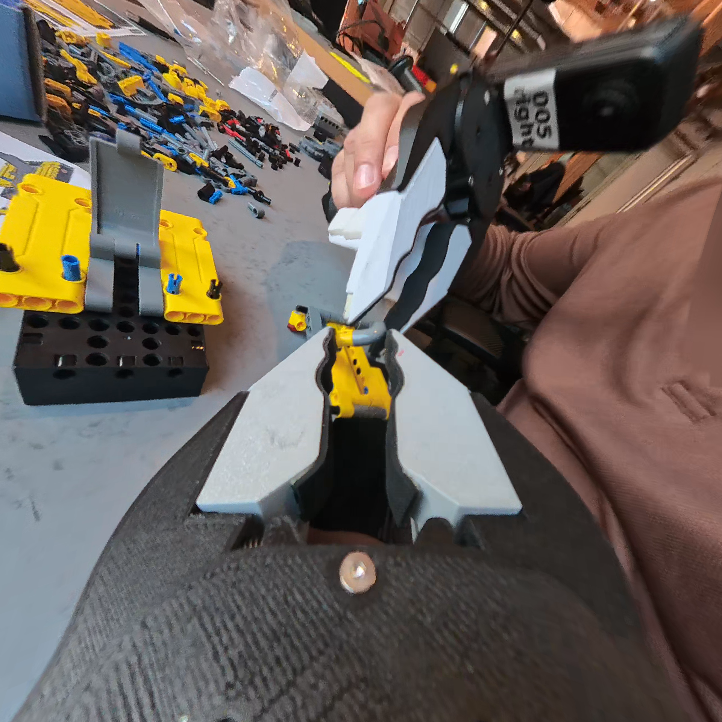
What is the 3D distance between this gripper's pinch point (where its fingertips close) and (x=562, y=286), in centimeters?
29.9

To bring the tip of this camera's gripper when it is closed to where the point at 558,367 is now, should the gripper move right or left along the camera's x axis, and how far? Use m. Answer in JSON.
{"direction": "right", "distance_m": 0.158}

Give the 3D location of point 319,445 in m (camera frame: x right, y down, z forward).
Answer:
(-0.010, 0.021, 0.076)

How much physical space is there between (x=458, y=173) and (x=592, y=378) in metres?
0.169

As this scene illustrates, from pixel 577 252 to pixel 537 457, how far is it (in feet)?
1.059

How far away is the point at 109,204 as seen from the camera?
13.1 centimetres

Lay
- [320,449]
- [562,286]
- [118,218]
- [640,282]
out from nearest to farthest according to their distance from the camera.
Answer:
1. [320,449]
2. [118,218]
3. [640,282]
4. [562,286]

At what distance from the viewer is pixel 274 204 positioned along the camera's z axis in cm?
29.9

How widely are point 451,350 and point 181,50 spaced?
556 mm

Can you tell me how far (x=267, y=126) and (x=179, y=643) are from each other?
1.608 feet

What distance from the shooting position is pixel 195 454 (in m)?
0.074

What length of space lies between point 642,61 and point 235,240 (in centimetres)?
23.8

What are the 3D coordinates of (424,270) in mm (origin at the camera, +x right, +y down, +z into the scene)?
(37, -53, 178)

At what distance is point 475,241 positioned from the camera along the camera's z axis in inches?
7.90

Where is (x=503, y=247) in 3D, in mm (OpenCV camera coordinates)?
(178, -141, 378)

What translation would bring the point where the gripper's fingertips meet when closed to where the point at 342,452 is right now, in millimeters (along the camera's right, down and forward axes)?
(-10, 66, 15)

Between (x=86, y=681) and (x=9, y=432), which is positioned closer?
(x=86, y=681)

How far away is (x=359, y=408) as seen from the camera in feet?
0.555

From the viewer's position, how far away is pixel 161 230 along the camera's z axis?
0.499 feet

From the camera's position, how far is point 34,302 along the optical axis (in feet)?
0.349

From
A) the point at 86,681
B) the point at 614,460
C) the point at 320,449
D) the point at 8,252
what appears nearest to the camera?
the point at 86,681

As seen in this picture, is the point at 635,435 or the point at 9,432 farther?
the point at 635,435

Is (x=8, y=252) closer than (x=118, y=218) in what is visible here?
Yes

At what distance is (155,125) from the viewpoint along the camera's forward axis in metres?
0.259

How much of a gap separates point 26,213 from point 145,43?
0.429 m

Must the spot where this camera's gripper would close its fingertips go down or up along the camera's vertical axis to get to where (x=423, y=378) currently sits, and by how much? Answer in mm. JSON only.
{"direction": "down", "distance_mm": 21}

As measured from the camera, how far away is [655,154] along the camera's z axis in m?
4.187
